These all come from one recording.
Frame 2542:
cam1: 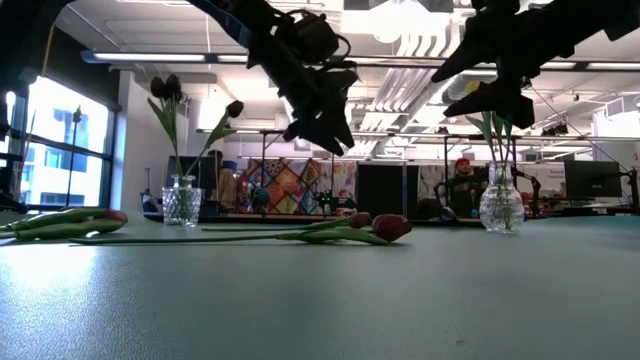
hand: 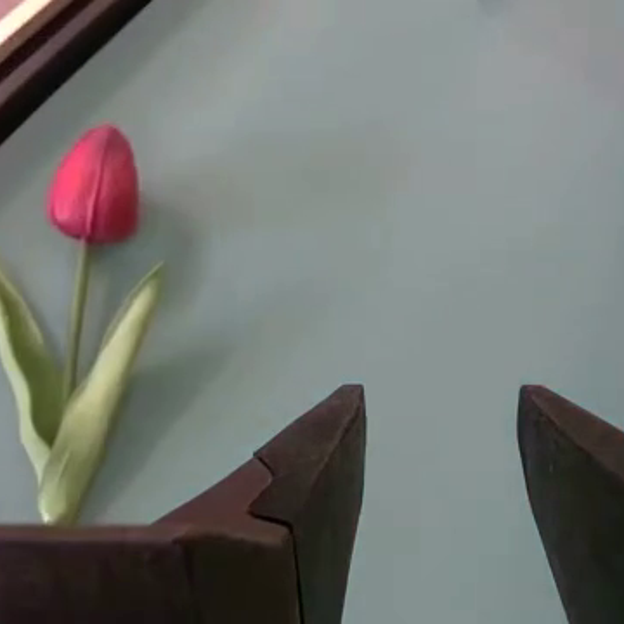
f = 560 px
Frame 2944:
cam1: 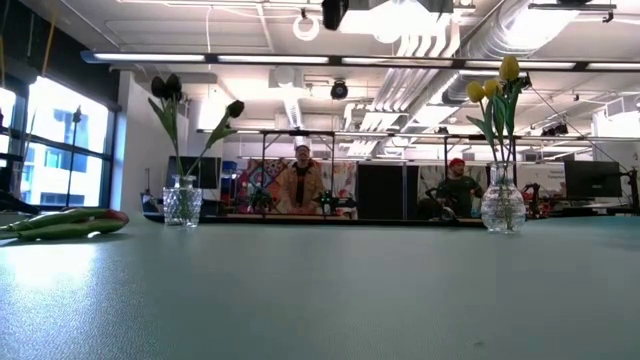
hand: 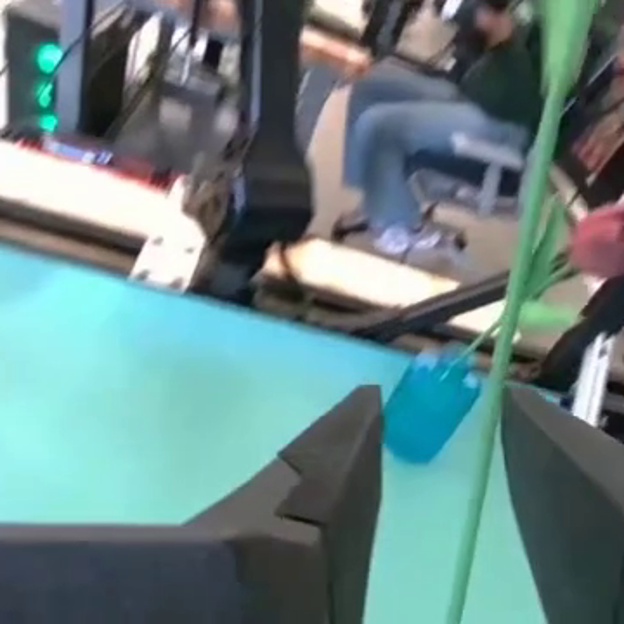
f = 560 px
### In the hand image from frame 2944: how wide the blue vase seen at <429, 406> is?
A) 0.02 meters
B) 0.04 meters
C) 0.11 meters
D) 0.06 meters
D) 0.06 meters

